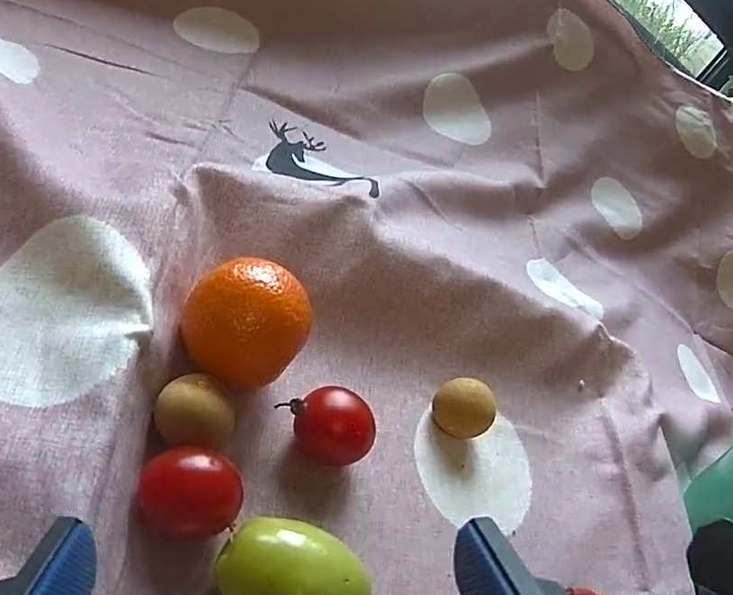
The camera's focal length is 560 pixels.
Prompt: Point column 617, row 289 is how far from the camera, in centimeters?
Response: approx. 44.5 centimeters

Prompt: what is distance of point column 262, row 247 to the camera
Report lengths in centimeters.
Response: approx. 22.5 centimeters

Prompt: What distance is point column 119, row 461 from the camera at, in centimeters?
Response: approx. 13.5 centimeters

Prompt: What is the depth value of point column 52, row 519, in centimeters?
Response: approx. 10.6 centimeters

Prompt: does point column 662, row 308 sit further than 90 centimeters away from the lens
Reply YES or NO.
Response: NO

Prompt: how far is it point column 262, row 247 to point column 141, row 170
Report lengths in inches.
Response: approx. 2.3 inches

